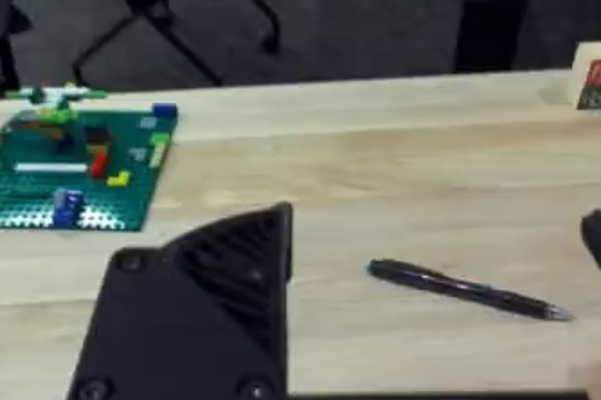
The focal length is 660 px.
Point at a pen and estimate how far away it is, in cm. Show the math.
Location: (468, 290)
Opposite edges: (369, 265), (567, 314)
Apparent size = sqrt((567 - 369)^2 + (314 - 265)^2) = 204 px
Real size: about 14.1 cm
Depth = focal length * real size / apparent size = 660 * 14.1 / 204 = 45.6 cm
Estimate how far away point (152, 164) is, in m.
0.591
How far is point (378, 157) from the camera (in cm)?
60.1
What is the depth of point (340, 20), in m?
2.616
